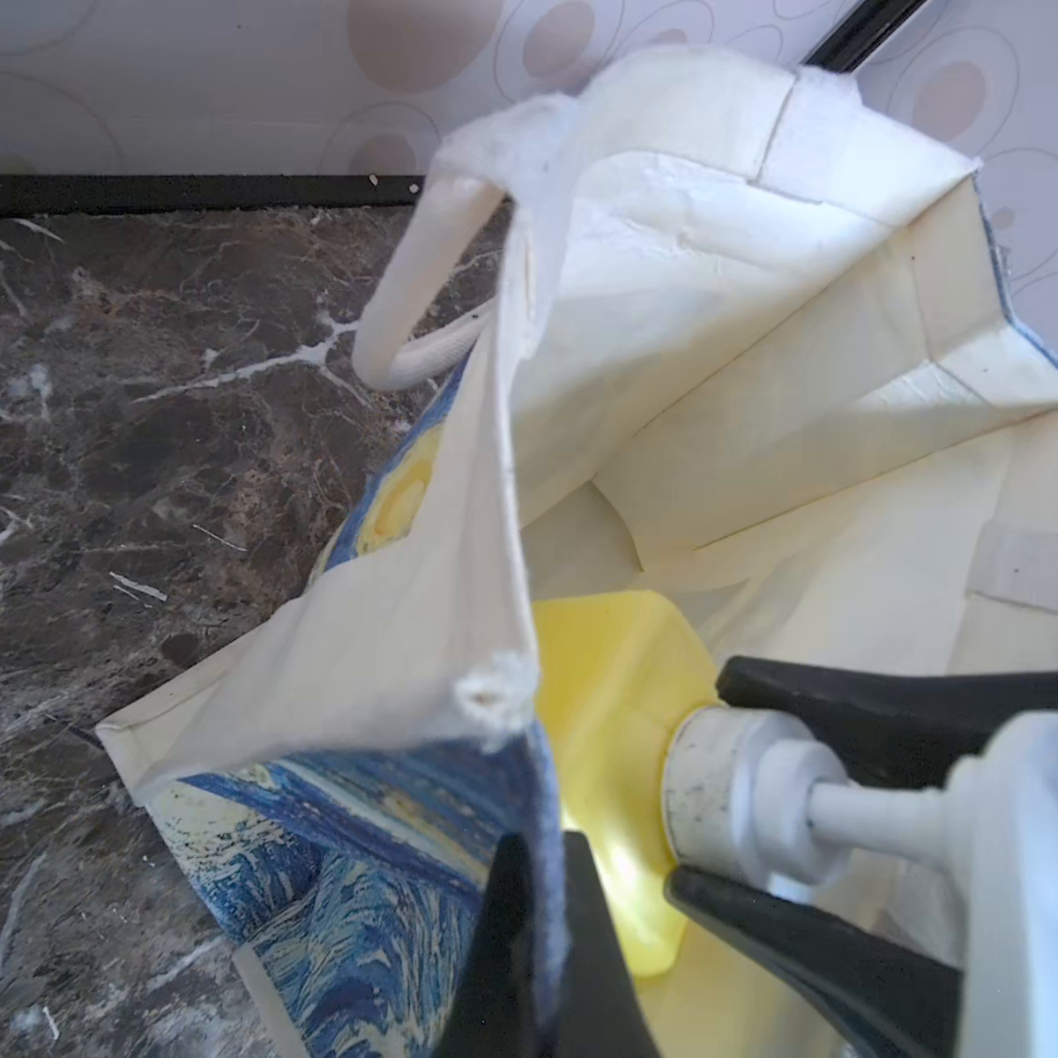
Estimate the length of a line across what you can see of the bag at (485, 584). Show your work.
True span ≈ 39.9 cm
Edges: (152, 813), (991, 239)
Span in the image = sqrt((991 - 152)^2 + (813 - 239)^2) = 1017 px
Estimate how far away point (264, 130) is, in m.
0.379
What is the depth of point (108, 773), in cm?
26.6
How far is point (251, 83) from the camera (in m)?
0.350
